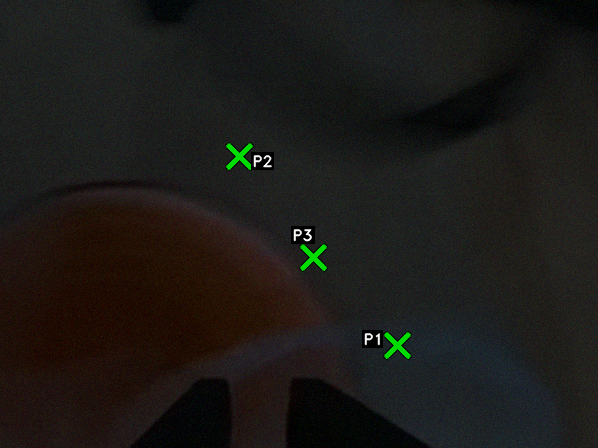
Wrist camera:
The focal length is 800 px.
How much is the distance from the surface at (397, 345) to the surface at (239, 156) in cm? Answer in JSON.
{"value_cm": 10.5}
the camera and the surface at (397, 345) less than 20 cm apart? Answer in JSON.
{"value": false}
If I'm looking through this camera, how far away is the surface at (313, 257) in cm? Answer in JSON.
{"value_cm": 32.4}
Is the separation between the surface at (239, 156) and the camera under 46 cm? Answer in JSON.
{"value": true}
